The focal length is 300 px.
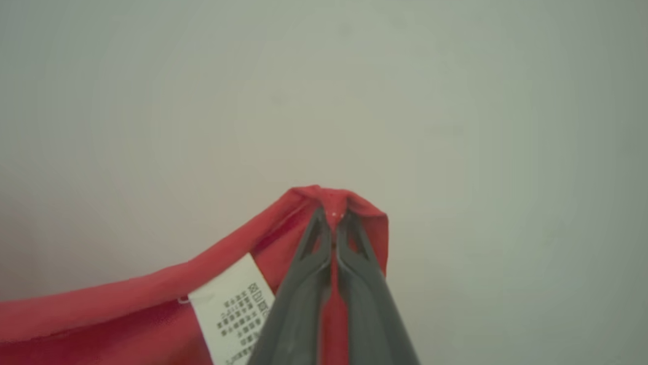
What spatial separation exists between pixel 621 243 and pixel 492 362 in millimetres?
128

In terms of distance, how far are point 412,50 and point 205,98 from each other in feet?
0.65

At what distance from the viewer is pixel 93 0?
0.33 m

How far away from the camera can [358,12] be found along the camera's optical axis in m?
0.24

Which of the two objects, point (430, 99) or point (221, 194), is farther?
point (221, 194)

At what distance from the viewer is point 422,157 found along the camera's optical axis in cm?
20.9

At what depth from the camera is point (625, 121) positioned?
0.22 m

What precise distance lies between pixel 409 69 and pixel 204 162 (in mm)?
223

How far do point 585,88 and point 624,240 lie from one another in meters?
0.12

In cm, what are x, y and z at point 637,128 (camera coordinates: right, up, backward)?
(24.7, 4.4, -21.6)

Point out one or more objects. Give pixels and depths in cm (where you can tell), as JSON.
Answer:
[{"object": "pale backdrop", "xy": [505, 115], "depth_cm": 21.8}, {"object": "garment", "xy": [75, 343]}, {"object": "white care label", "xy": [235, 315]}]

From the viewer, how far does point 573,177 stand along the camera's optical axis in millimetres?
194

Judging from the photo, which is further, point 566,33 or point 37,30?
point 37,30

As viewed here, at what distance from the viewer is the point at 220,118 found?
0.30 meters

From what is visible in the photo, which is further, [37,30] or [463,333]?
[37,30]

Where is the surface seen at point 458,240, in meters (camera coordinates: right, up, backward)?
(0.097, -0.042, -0.206)

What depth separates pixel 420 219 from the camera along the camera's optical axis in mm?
209

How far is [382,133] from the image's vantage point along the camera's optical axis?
217 millimetres
